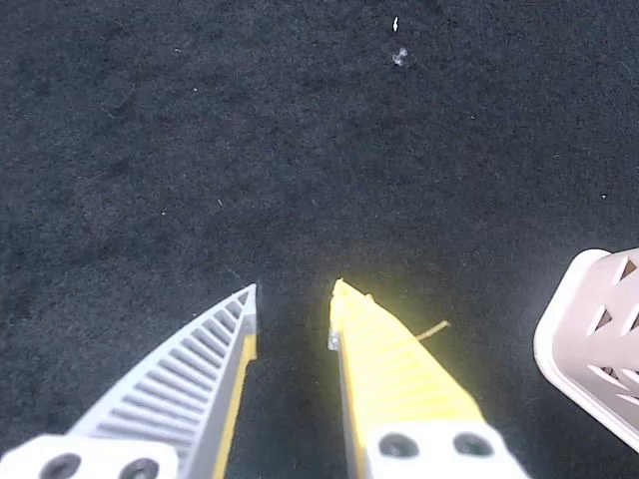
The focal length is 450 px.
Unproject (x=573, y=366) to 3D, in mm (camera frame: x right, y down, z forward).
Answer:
(115, 58, 198)

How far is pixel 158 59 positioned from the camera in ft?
0.646

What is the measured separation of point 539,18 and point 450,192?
119mm

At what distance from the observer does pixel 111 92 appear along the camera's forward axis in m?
0.190

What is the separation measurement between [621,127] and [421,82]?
117mm

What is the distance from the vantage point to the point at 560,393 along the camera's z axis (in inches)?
8.17

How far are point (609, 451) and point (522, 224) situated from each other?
4.38 inches

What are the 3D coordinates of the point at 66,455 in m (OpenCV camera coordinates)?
(-0.037, 0.034, 0.070)

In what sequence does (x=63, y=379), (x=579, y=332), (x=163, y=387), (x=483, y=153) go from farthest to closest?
1. (x=483, y=153)
2. (x=579, y=332)
3. (x=63, y=379)
4. (x=163, y=387)

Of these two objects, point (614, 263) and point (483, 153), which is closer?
point (614, 263)

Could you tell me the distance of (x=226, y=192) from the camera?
0.193 meters

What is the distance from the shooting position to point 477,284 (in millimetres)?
209

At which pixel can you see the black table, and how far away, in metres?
[201,120], 0.196 metres

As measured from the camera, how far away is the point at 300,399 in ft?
0.599

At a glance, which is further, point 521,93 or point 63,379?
point 521,93

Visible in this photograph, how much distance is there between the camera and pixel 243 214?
0.632 ft

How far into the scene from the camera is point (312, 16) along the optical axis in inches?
8.59

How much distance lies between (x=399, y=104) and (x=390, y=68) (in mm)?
19
